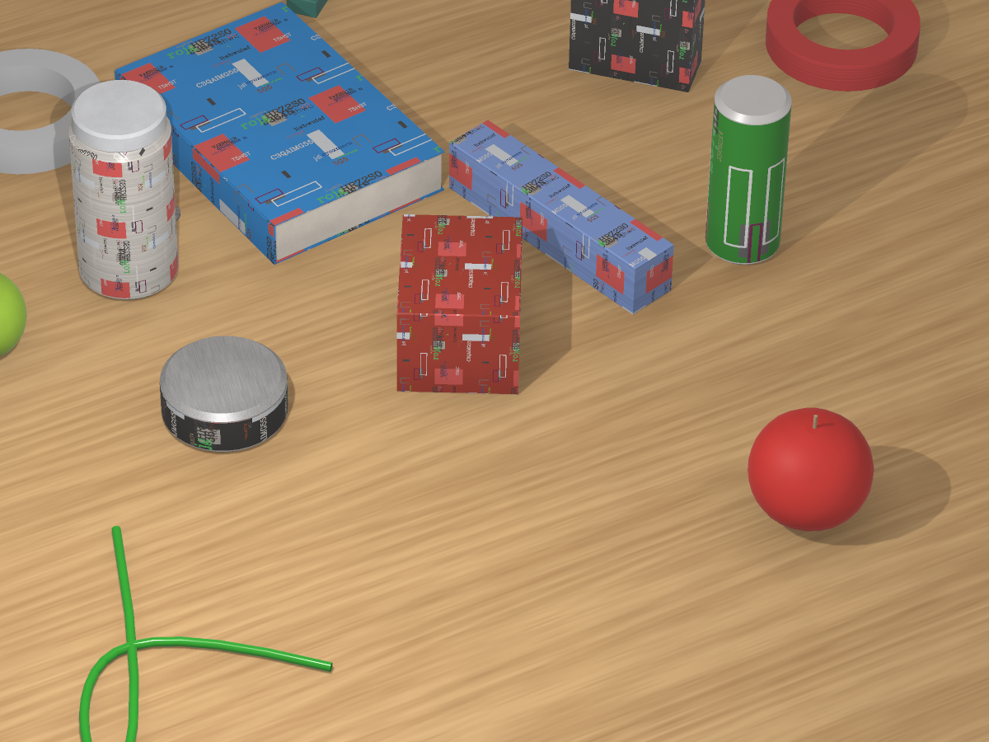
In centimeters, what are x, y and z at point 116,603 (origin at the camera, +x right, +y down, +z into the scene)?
(-24.2, 14.9, 252.8)

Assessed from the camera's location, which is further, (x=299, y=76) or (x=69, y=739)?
(x=299, y=76)

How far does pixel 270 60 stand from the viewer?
2.887 m

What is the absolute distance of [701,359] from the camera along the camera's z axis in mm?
2707

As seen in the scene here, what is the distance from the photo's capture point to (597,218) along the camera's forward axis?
108.24 inches

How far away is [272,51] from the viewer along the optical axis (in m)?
2.895

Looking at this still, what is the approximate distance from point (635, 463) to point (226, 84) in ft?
1.506

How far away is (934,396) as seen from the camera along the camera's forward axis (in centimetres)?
268.3

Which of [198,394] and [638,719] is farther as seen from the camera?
[198,394]

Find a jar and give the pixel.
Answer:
[124,190]

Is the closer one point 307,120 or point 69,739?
point 69,739

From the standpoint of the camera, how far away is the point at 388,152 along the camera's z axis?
2810 mm

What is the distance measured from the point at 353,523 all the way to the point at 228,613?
0.113 meters

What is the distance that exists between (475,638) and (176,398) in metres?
0.273

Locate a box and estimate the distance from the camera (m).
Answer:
[459, 304], 2.638 m

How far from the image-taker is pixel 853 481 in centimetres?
254.3

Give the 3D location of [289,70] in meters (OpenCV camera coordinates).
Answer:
(-0.149, -0.219, 2.879)

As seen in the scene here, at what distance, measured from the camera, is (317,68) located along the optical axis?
2880 mm

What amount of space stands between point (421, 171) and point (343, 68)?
0.119 m
